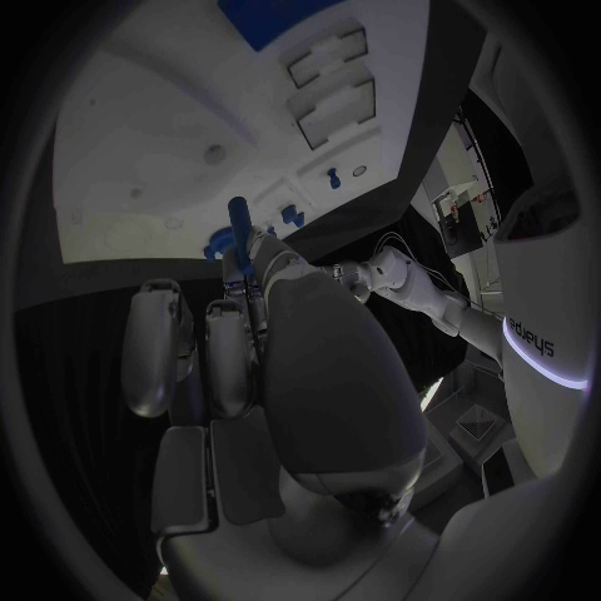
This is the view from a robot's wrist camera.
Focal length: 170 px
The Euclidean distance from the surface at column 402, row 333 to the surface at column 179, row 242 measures 138.3 cm.
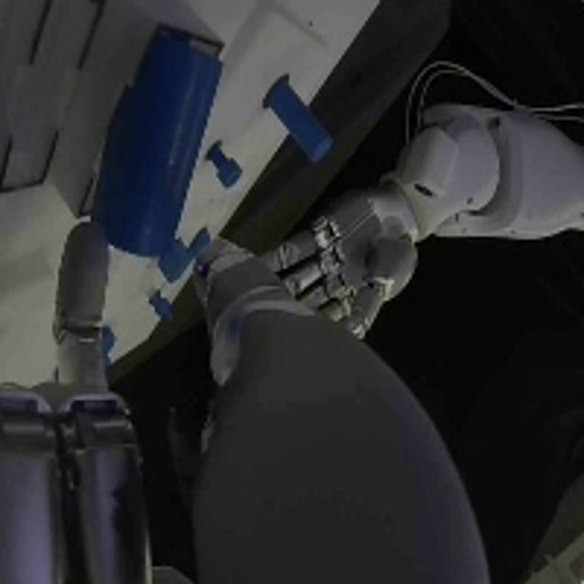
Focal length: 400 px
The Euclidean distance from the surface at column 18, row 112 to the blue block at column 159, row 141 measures 4.3 cm.
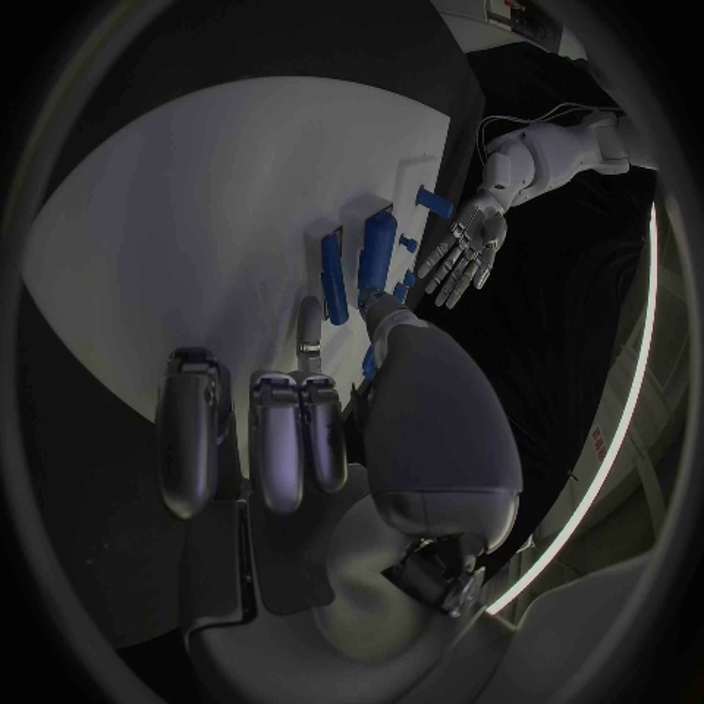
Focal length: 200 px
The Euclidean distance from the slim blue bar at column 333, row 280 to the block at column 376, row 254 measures 3.6 cm.
